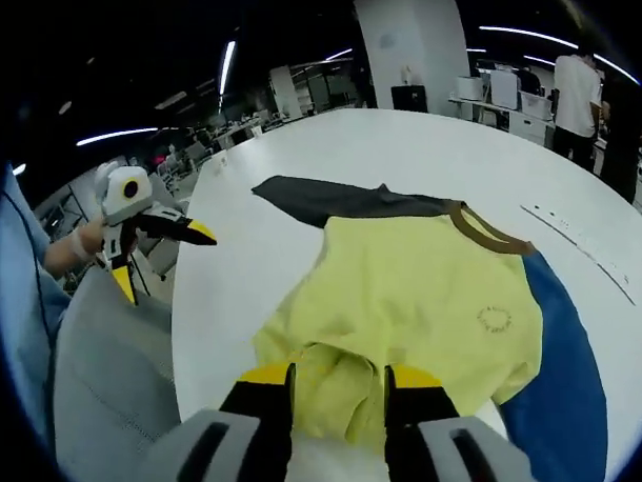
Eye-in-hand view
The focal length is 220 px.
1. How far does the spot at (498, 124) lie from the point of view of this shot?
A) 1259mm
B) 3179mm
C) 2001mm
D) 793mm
C
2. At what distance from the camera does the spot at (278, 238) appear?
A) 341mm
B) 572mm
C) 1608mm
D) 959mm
A
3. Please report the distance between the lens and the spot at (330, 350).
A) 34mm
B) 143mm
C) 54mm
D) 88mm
B
